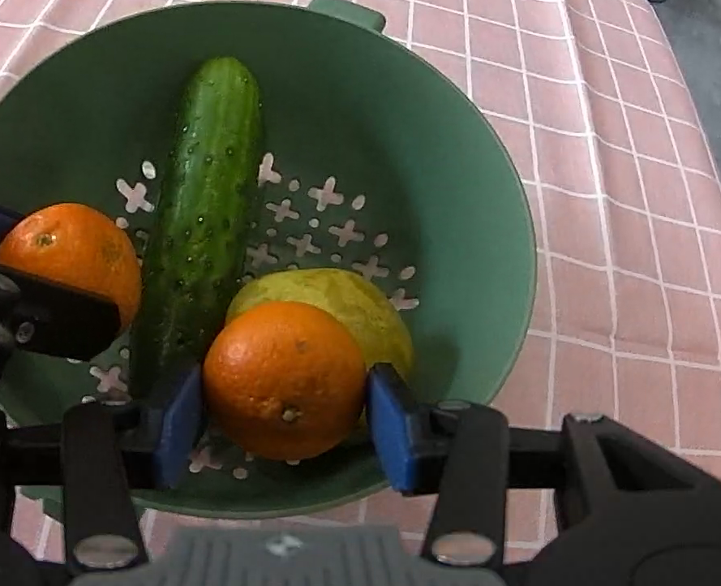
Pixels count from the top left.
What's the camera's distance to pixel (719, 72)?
114.1 cm.
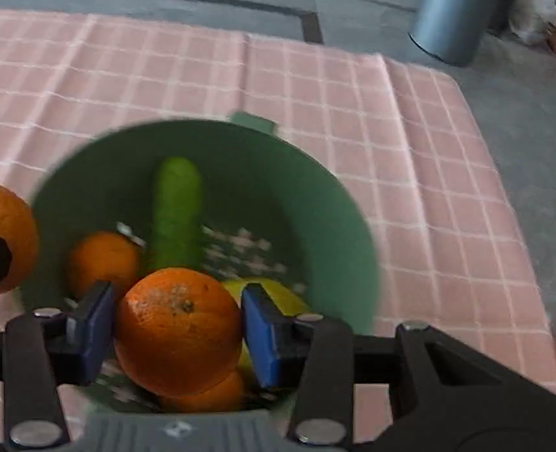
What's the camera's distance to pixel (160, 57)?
46.0 cm.
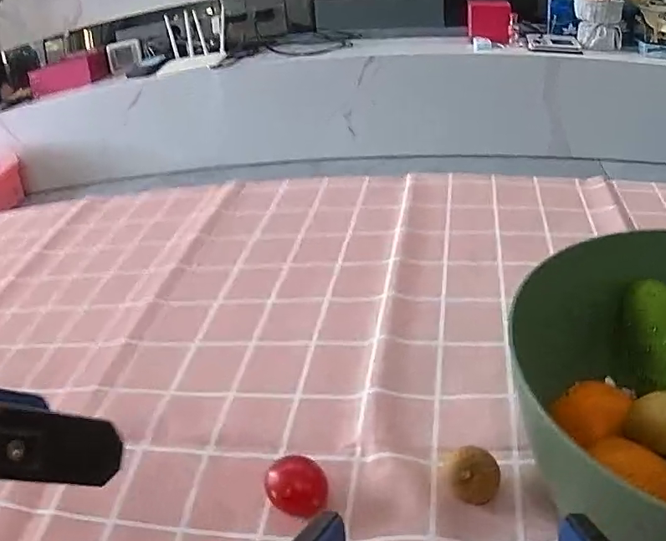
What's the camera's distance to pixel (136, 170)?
185.5 cm.
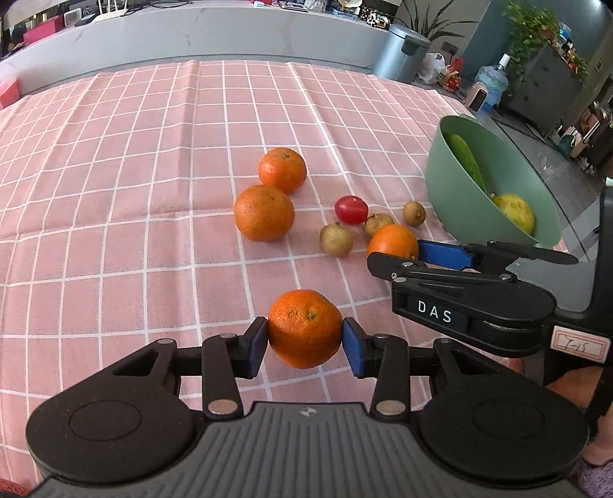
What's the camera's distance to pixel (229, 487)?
3.9 cm.
